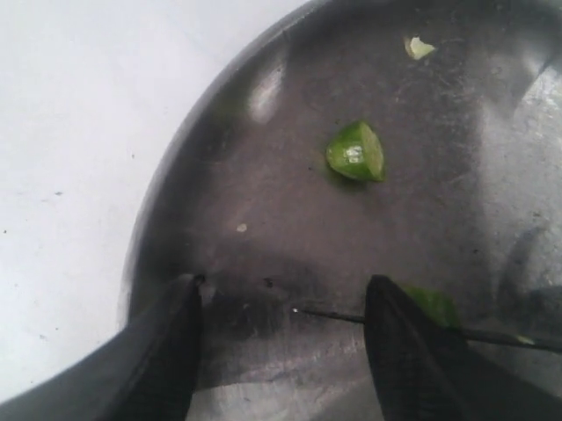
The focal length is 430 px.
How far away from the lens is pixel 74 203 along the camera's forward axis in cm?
15.2

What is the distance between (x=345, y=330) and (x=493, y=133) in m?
0.101

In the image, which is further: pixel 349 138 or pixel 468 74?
pixel 468 74

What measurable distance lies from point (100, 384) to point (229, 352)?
8.4 cm

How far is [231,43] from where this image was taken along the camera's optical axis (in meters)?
0.169

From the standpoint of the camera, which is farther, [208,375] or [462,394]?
[208,375]

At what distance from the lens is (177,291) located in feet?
0.342

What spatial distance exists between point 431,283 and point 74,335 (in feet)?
0.418

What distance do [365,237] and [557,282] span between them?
0.080 m

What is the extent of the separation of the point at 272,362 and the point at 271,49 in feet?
0.363

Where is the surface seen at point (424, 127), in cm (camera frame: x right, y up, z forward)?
(5.8, 3.4, 17.4)

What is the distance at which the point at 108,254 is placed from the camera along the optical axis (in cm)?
15.2

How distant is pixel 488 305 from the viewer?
16.9cm

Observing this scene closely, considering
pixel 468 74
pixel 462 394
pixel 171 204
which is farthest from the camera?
pixel 468 74

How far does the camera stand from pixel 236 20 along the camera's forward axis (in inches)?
6.75

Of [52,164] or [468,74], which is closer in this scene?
[52,164]

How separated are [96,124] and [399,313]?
0.124 meters

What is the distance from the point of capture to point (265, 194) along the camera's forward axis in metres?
0.158

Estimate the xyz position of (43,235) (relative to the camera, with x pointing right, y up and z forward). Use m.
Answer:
(-0.081, -0.009, 0.149)

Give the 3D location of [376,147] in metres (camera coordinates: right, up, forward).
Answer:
(0.035, 0.023, 0.155)

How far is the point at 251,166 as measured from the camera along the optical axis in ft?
0.512

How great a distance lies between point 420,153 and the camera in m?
0.173

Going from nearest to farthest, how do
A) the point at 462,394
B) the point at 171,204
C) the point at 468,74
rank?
the point at 462,394
the point at 171,204
the point at 468,74
